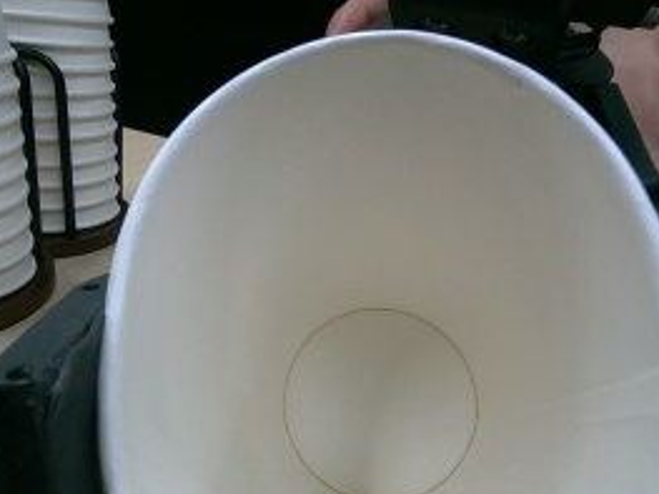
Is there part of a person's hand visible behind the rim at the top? Yes, a bit of a hand shows at the top edge.
whether the cup seen at (384, 269) is farther from the viewer than the spot at pixel (88, 101) no
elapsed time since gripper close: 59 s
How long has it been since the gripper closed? It has been 59 seconds since the gripper closed.
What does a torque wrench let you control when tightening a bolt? It lets you control how much torque is applied to the bolt.
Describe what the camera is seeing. A close-up view into an empty white cup, with stacks of white cups or lids in dark racks on the left and part of a hand at the top.
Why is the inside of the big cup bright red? It's not red, it's white.
